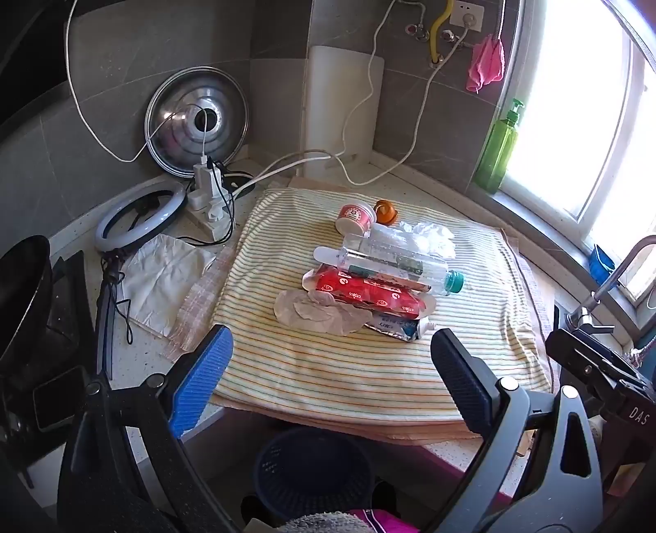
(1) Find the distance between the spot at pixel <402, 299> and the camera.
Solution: Depth: 311 mm.
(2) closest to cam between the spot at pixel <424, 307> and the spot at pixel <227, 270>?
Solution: I'd say the spot at pixel <424, 307>.
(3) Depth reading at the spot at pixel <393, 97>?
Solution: It's 602 mm away.
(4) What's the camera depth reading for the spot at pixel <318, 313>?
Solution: About 326 mm.
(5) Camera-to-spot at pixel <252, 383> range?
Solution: Approximately 276 mm.
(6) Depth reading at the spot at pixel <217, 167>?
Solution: 448 mm from the camera.
